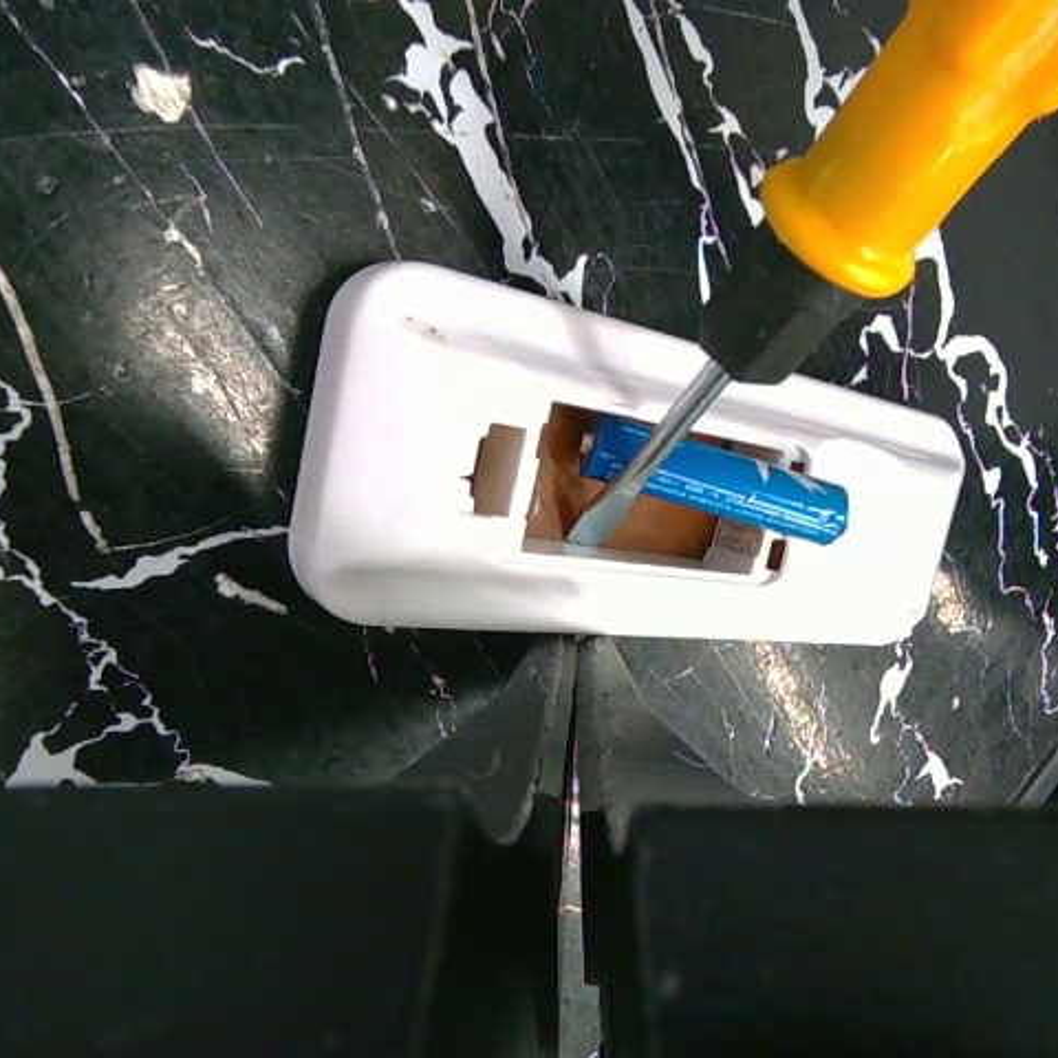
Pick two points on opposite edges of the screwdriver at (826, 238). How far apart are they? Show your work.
Real size ≈ 1.8 cm
Endpoints: (763, 182), (890, 295)
Apparent size = sqrt((890 - 763)^2 + (295 - 182)^2) = 170 px
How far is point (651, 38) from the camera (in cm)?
13.6
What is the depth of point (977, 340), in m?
0.198
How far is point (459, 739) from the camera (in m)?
0.094
